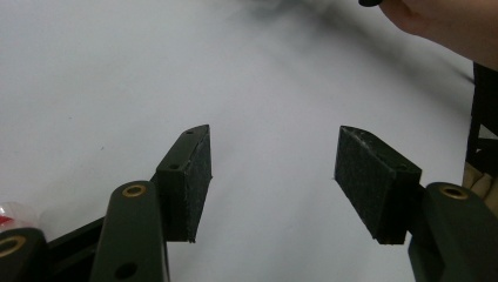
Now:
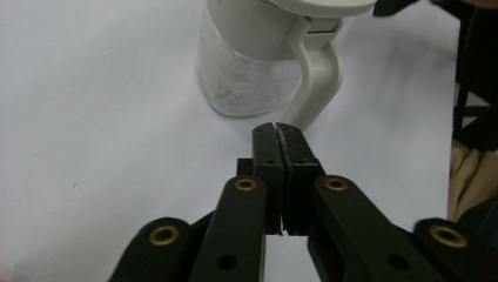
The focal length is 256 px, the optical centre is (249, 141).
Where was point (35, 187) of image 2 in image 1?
[66, 146]
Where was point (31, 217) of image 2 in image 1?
[59, 173]
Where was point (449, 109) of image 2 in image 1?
[465, 128]
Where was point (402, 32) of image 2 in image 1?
[423, 49]
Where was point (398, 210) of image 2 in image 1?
hidden
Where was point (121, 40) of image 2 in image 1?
[157, 23]
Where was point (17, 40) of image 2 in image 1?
[63, 11]
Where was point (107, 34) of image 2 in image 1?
[145, 16]
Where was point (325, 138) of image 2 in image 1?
hidden
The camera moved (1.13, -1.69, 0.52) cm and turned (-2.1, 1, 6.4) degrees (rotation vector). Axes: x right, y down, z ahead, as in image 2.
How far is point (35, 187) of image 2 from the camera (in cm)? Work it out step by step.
Match in image 1: (66, 146)
Lens distortion: small
Corrected for the turn = (66, 146) rotated by (2.1, -1, -6.4) degrees = (61, 157)
Disparity in y = 157 − 187 = -30 px
Pixels from centre = 157 − 141 = 16 px
Depth = (focal length × move down − pixels from centre × move ahead) ÷ disparity = (256 × (-1.69) − 16 × 0.52) ÷ (-30) = (-432.64 − 8.32) ÷ (-30) = -440.96 ÷ (-30) = 14.7 cm
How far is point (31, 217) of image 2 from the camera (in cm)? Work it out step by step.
Match in image 1: (59, 173)
Lens distortion: small
Corrected for the turn = (59, 173) rotated by (2.1, -1, -6.4) degrees = (57, 185)
Disparity in y = 185 − 217 = -32 px
Pixels from centre = 185 − 141 = 44 px
Depth = (focal length × move down − pixels from centre × move ahead) ÷ disparity = (256 × (-1.69) − 44 × 0.52) ÷ (-32) = (-432.64 − 22.88) ÷ (-32) = -455.52 ÷ (-32) = 14.2 cm
